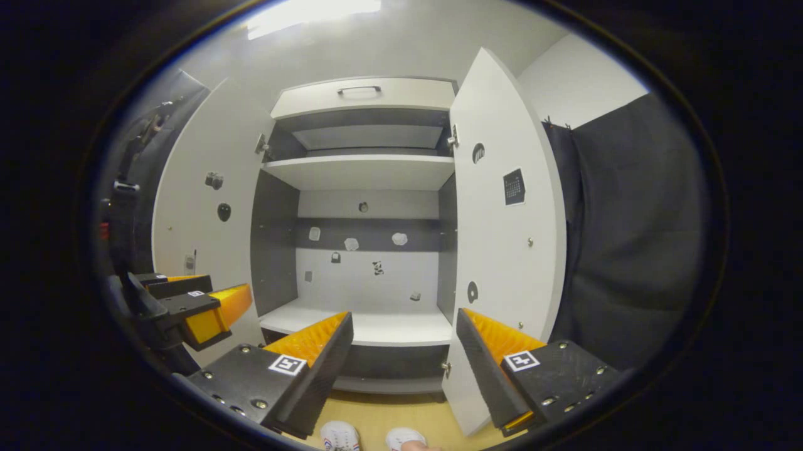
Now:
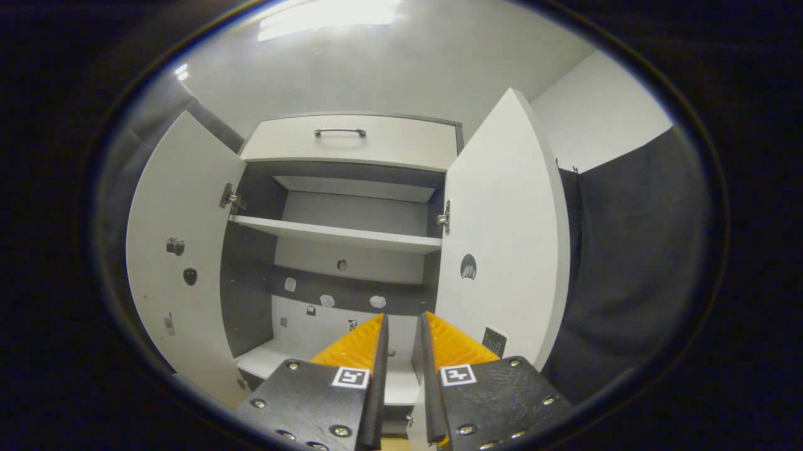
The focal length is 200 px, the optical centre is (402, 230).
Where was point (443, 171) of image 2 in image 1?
[447, 110]
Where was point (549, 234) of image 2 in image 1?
[515, 99]
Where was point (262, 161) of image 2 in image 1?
[290, 117]
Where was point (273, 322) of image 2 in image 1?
[298, 278]
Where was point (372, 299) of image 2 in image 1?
[394, 237]
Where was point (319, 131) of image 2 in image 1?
[340, 90]
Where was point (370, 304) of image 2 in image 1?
[392, 242]
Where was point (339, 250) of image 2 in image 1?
[359, 193]
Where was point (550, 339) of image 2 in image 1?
[541, 143]
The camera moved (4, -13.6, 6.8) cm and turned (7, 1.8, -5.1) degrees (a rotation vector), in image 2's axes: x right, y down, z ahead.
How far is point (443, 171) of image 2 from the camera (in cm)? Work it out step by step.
Match in image 1: (447, 110)
Lens distortion: too large to triangulate
Depth by eye ≈ 36.2 cm
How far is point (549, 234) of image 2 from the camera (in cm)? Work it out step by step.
Match in image 1: (515, 99)
Lens distortion: too large to triangulate
Depth by eye ≈ 10.3 cm
